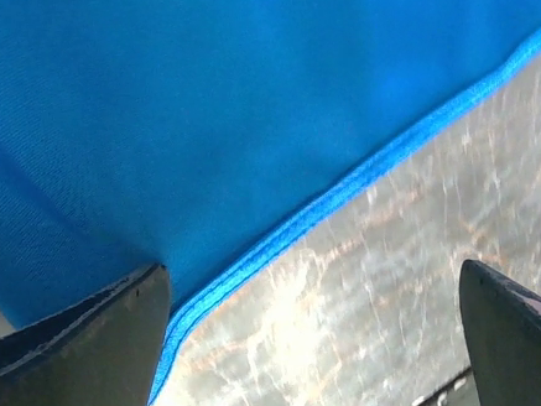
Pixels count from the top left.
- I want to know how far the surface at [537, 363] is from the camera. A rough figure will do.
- 9 centimeters.
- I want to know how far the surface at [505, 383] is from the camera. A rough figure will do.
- 11 centimeters.
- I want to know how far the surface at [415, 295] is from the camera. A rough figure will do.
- 24 centimeters.
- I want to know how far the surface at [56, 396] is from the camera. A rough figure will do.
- 9 centimeters.
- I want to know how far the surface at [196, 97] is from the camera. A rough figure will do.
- 14 centimeters.
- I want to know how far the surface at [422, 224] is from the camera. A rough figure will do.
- 22 centimeters.
